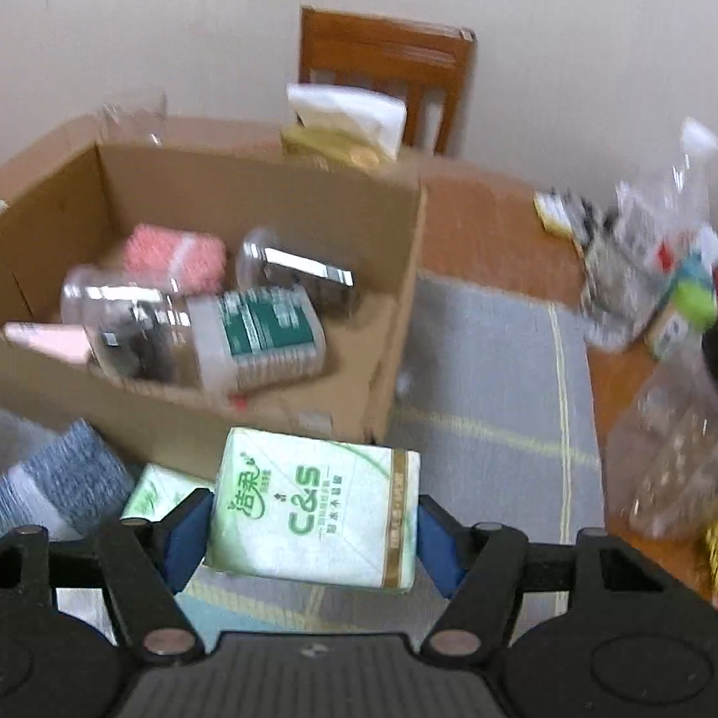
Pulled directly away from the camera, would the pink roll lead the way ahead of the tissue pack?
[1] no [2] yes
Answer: [2] yes
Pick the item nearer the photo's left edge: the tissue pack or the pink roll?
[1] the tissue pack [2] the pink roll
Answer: [2] the pink roll
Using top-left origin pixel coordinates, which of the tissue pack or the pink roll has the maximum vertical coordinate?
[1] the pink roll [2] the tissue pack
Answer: [2] the tissue pack
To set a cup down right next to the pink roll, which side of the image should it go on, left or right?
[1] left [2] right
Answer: [1] left
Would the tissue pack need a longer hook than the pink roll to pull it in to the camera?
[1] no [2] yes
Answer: [1] no
